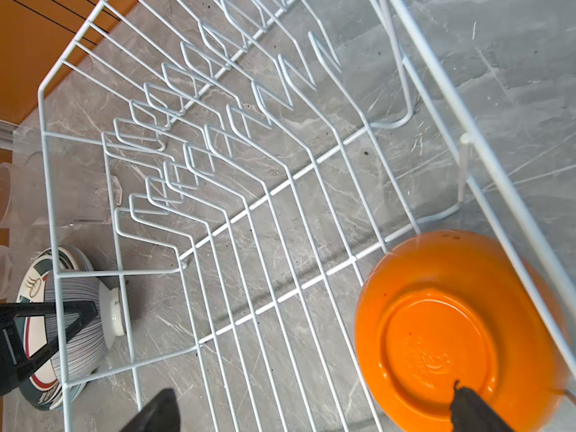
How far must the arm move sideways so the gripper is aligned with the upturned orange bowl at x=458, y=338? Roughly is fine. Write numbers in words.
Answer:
Seven centimetres to the right.
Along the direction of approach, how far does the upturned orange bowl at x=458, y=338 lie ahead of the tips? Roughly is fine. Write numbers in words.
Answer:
Five centimetres.
